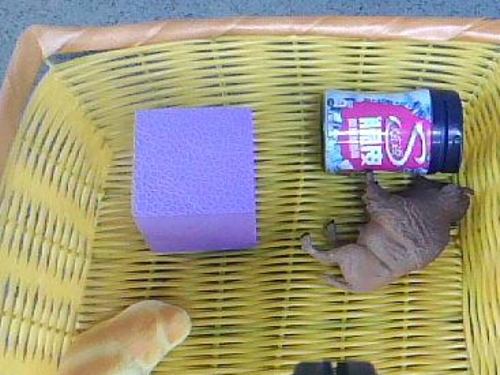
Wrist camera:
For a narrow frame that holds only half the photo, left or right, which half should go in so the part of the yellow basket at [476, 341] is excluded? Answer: left
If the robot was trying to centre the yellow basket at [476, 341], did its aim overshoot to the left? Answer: yes
